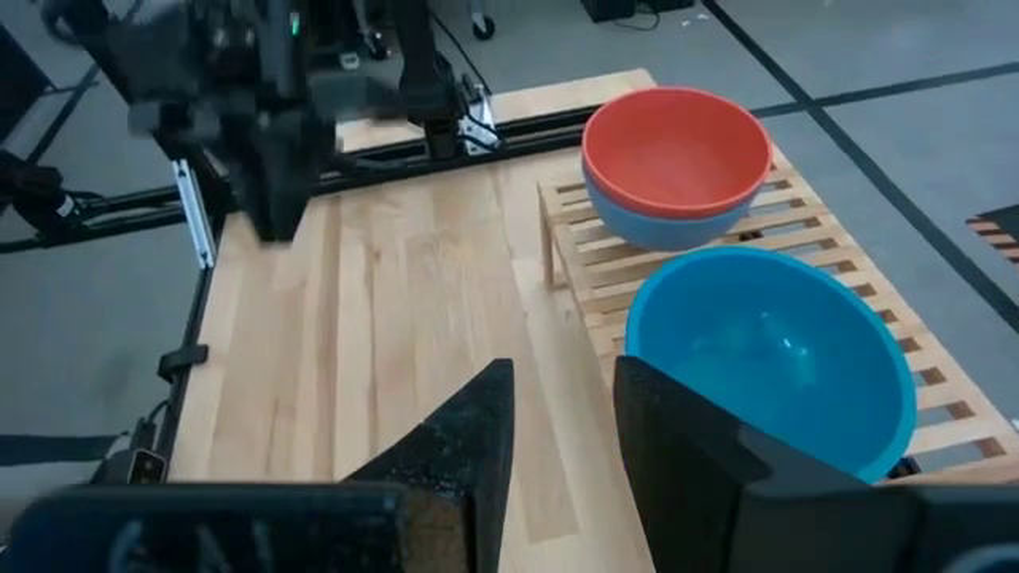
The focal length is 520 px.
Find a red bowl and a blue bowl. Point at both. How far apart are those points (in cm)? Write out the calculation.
Red bowl: at (677, 145), depth: about 47.2 cm
Blue bowl: at (749, 325), depth: about 33.5 cm
Offset in the image plane: about 15.6 cm
Depth offset = 47.2 - 33.5 = 13.7 cm
Straight-line distance = sqrt(offset in the image plane^2 + depth offset^2) = sqrt(15.6^2 + 13.7^2) = 20.8 cm
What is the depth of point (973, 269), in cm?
162.5
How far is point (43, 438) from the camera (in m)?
0.800
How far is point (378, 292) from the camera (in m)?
0.679
